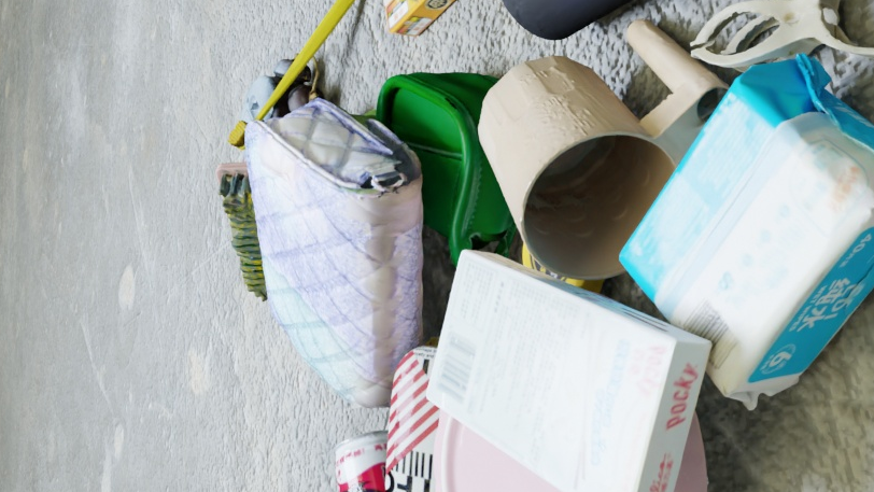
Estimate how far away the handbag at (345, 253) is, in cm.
66.3
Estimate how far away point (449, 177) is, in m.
0.62
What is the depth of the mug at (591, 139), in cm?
51.5
